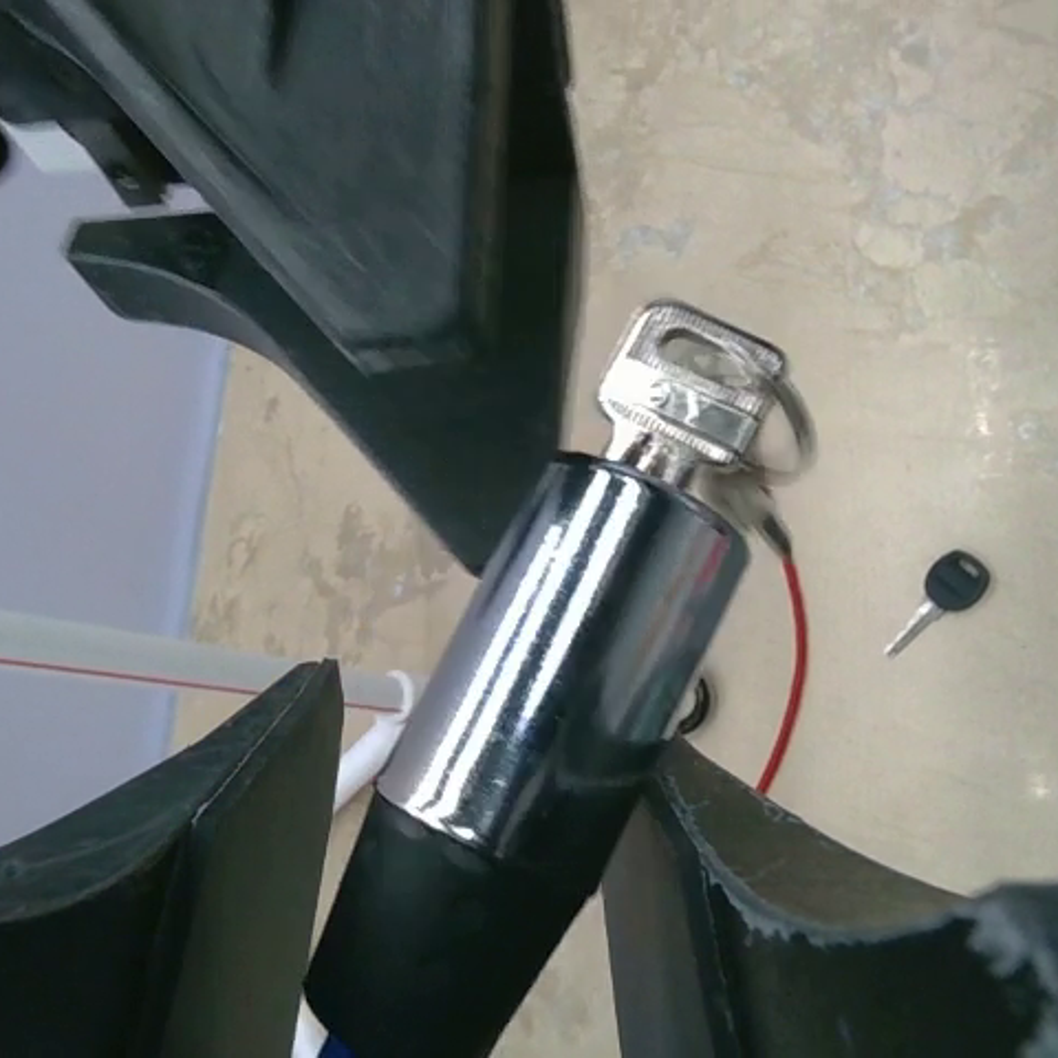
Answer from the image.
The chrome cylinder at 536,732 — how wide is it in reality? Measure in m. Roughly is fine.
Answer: 0.03
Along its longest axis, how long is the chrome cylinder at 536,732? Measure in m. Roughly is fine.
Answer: 0.04
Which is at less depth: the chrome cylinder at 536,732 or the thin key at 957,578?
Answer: chrome cylinder
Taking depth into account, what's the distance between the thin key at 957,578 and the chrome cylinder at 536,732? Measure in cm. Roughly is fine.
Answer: 42
